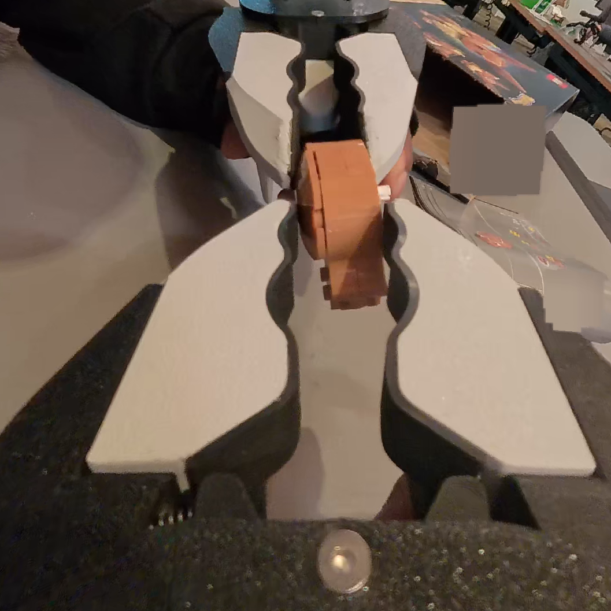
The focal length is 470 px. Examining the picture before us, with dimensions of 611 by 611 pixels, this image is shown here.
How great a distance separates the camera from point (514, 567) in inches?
2.06

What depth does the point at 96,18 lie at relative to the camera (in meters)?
0.296

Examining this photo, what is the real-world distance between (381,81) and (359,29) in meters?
0.056

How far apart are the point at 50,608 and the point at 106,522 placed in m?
0.011

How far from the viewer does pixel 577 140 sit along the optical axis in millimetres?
689

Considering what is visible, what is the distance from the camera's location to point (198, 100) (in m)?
0.302

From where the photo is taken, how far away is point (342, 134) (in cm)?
22.6

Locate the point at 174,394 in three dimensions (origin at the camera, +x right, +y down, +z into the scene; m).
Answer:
(-0.019, 0.013, 0.076)

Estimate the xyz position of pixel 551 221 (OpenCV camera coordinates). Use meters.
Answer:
(0.260, -0.091, 0.460)

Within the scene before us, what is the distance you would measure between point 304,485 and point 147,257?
0.137 meters

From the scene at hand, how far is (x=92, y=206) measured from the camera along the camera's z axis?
26.0cm

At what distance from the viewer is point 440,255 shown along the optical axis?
0.330ft

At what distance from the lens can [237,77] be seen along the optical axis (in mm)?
166

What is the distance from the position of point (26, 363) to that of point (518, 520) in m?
0.194

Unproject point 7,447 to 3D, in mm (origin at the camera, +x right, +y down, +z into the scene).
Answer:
(-40, 18, 71)

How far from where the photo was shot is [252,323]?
0.087 m
